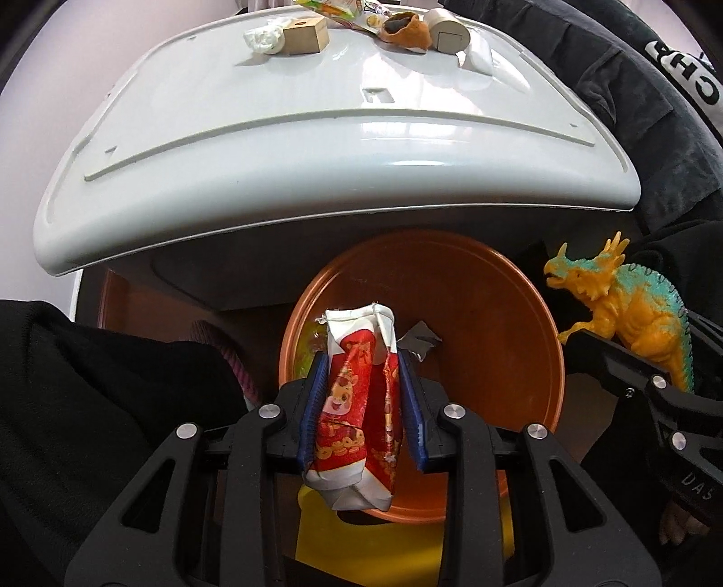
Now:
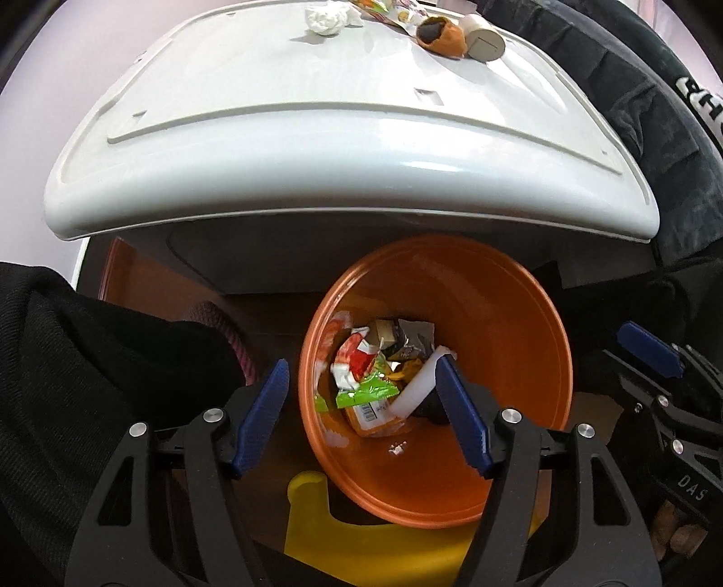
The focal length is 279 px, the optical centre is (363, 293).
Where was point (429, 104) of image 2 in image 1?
[377, 102]
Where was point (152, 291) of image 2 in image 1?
[148, 316]
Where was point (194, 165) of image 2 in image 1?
[162, 194]
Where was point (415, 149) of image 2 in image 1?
[366, 150]
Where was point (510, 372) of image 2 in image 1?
[504, 360]
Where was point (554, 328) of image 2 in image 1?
[542, 311]
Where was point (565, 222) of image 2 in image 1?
[536, 201]
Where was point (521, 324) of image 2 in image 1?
[508, 311]
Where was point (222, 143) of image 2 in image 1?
[186, 169]
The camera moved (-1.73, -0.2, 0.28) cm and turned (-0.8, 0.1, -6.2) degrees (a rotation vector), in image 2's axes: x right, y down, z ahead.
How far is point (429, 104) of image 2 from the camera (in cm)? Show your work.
Match in image 1: (377, 102)
Lens distortion: too large to triangulate
Depth ~ 15.3 cm
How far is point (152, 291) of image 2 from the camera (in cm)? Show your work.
Match in image 1: (148, 316)
Lens distortion: too large to triangulate
Depth ~ 45.2 cm
